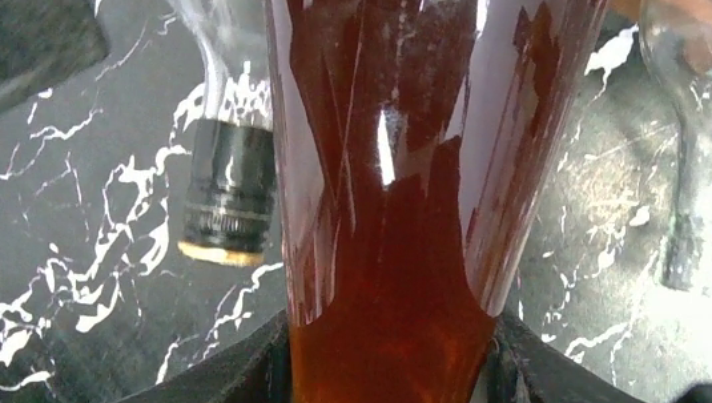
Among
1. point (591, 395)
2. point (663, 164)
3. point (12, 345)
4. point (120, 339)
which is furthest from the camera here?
point (12, 345)

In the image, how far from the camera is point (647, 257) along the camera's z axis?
22.3 cm

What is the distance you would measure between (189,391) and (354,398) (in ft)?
0.093

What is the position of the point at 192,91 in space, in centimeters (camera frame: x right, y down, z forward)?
(-8.0, -5.4, 30.3)

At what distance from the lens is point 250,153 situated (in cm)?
19.4

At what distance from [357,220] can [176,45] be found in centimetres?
24.9

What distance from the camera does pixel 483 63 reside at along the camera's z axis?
0.083m

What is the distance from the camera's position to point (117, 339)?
0.313m

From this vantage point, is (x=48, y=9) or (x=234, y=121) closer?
(x=48, y=9)

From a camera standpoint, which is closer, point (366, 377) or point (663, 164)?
point (366, 377)

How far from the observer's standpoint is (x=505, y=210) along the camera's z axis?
0.301 ft

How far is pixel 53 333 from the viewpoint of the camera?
328 millimetres

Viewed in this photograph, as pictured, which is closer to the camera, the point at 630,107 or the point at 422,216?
the point at 422,216

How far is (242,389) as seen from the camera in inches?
3.39

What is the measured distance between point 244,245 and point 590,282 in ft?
0.460

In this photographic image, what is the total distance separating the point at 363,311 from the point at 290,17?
0.152 ft

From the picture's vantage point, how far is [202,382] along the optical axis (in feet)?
0.288

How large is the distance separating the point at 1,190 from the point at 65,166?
0.045 metres

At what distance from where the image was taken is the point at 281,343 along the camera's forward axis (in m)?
0.110

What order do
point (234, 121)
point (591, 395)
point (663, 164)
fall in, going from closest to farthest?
point (591, 395)
point (234, 121)
point (663, 164)

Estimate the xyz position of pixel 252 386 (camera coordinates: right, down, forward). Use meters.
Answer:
(-0.016, 0.029, 0.091)

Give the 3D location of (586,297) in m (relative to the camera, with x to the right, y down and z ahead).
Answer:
(0.097, 0.040, 0.231)

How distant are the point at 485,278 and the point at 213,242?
12.2 centimetres
